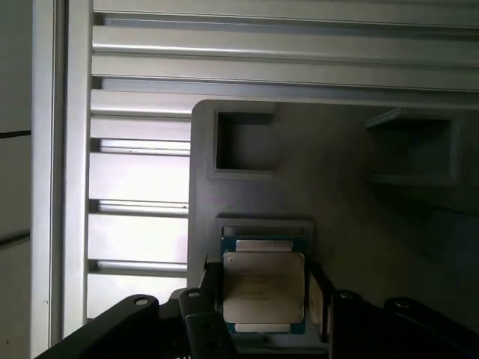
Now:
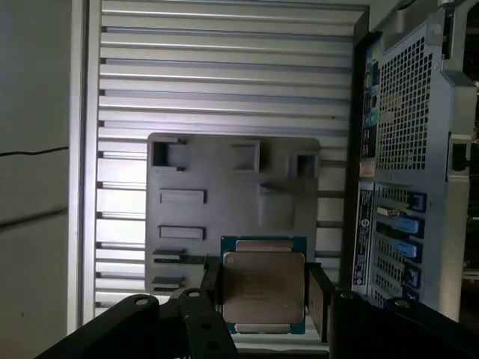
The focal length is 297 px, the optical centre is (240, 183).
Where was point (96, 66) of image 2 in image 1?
out of view
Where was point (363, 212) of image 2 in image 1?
out of view
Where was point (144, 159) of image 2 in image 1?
[183, 154]
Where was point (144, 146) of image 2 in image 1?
[182, 127]
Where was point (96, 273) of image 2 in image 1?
out of view
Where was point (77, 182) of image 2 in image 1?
[48, 200]
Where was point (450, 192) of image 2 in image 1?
out of view
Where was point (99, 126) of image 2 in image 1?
[92, 87]
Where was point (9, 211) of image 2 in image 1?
out of view
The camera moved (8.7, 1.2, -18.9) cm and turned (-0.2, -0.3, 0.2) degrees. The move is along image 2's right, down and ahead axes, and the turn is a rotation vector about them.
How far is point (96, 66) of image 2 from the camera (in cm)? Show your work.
In image 1: out of view, so can't triangulate
Depth by eye ≈ 37.4 cm
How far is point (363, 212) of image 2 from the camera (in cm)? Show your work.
In image 1: out of view, so can't triangulate
Depth by eye ≈ 36.3 cm
